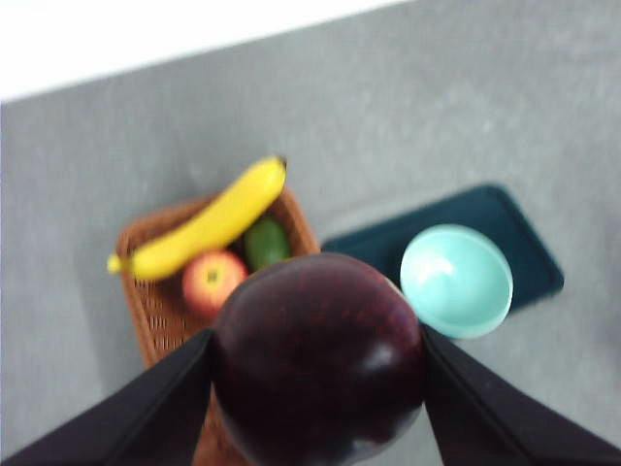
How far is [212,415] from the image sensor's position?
44.7 centimetres

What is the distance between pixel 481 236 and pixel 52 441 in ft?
1.808

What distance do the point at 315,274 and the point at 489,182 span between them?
1.802 ft

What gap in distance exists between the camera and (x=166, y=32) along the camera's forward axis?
61.9 centimetres

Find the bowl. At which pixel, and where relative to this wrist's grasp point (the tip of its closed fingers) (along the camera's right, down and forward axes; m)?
(456, 280), offset (0.163, 0.025, 0.398)

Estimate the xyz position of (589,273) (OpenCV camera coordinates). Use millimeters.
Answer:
(338, 49, 551)

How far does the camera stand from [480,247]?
0.500 m

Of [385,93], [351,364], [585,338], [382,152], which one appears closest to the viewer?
[351,364]

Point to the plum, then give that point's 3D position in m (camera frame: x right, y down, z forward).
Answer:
(318, 369), at (0.000, 0.029, 0.094)

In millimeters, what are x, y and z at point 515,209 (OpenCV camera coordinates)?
(258, -32, 578)

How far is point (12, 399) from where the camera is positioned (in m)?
0.450

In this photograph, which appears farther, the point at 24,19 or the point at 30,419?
the point at 24,19

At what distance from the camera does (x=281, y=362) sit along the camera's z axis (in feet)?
0.314

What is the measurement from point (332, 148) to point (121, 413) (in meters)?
0.549

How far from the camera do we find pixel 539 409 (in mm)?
80

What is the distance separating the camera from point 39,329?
1.577 feet

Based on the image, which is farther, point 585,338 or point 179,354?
point 585,338

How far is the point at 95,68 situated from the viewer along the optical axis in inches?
24.66

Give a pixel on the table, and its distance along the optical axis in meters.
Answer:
(485, 98), 0.662 meters

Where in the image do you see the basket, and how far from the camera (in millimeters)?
(154, 301), 459 millimeters

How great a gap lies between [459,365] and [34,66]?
2.226 ft
